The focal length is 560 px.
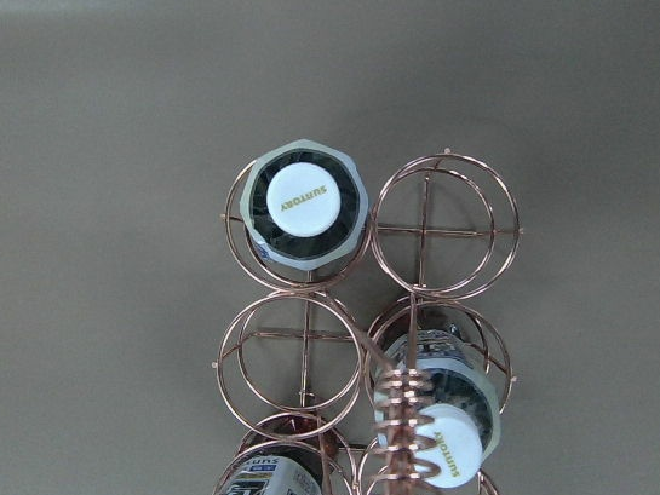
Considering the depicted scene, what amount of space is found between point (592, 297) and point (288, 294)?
23.5 centimetres

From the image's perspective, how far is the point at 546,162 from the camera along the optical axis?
0.43 meters

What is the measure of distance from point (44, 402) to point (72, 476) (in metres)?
0.06

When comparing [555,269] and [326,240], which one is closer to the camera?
[326,240]

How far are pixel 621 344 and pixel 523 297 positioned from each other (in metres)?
0.08

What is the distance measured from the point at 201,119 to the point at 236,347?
18.1 cm

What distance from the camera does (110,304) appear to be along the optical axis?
445 mm

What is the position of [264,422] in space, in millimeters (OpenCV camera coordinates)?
(-49, 133, 428)

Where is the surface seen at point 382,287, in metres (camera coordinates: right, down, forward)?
(0.040, 0.031, 0.437)

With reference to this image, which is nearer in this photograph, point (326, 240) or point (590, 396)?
point (326, 240)

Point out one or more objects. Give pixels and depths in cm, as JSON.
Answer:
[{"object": "coiled handle", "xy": [403, 435], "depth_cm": 26.4}, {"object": "basket", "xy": [446, 231], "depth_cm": 43.4}]

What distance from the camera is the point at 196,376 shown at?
441 mm

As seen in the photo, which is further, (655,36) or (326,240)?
(655,36)

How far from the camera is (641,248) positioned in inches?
16.88

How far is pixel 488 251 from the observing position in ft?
1.41

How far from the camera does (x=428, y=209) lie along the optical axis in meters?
0.44

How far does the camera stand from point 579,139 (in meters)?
0.43

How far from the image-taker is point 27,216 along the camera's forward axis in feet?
1.48
